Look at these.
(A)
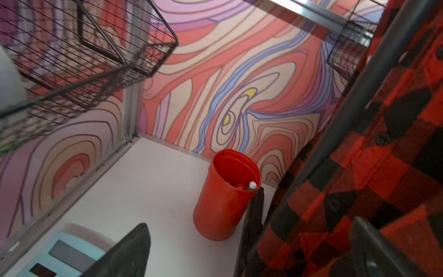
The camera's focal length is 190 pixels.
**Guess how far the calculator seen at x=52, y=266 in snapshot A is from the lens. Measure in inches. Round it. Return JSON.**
{"estimate_in": 12}

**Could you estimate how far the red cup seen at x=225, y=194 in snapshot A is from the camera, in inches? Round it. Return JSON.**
{"estimate_in": 14}

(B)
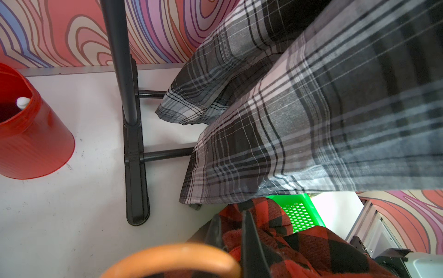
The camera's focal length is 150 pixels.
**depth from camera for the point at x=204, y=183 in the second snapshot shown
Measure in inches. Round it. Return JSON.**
{"estimate_in": 10}

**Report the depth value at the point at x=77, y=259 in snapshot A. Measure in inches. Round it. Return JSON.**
{"estimate_in": 12}

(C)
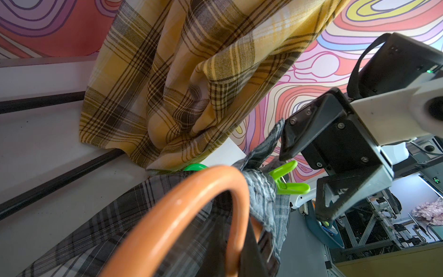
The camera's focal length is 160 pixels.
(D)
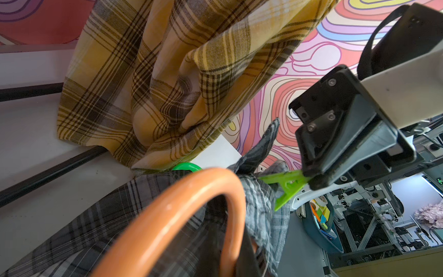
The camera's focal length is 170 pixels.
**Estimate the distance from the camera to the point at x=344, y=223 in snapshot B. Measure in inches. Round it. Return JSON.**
{"estimate_in": 21}

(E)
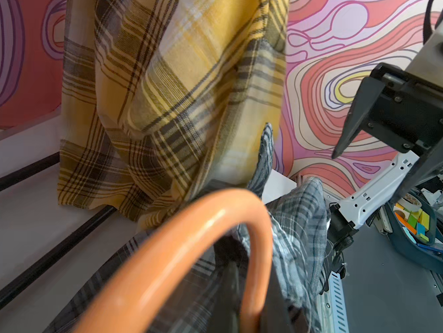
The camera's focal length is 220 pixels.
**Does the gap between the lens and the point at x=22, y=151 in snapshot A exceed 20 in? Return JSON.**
{"estimate": false}

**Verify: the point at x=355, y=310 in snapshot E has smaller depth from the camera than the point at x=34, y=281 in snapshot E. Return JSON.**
{"estimate": false}

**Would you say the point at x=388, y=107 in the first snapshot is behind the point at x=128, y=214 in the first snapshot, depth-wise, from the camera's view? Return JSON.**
{"estimate": false}

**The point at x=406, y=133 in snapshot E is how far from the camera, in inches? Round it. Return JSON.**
{"estimate_in": 9}

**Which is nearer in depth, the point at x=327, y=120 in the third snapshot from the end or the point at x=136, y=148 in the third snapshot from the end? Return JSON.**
{"estimate": "point at x=327, y=120 in the third snapshot from the end"}

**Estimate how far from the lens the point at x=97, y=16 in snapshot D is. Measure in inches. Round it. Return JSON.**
{"estimate_in": 9}

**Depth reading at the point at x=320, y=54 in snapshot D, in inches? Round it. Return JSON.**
{"estimate_in": 24}

